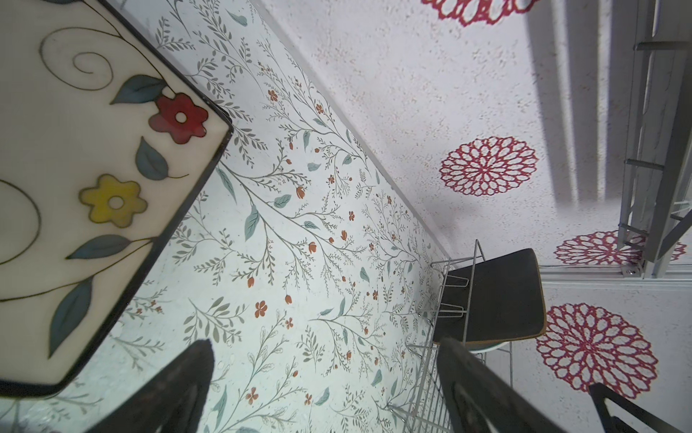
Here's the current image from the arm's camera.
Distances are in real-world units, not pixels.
Q1. What is the direct line distance between the spot at [218, 180] and the spot at [407, 139]?
A1. 390 mm.

Q2. Is the spot at [101, 328] further back in the scene than the spot at [218, 180]? Answer yes or no.
A2. No.

Q3. So how far away from us is the spot at [166, 164] in this picture?
A3. 192 mm.

Q4. the depth at the spot at [581, 366]?
A4. 611 mm.

Q5. Could you estimate how far the spot at [197, 139] is from the camera?
A5. 211 mm.

Q6. What depth would a depth sensor at the camera report for the spot at [407, 139]?
A6. 502 mm.

Q7. distance from the spot at [581, 366] to the spot at [101, 328]?
A7. 955 mm.

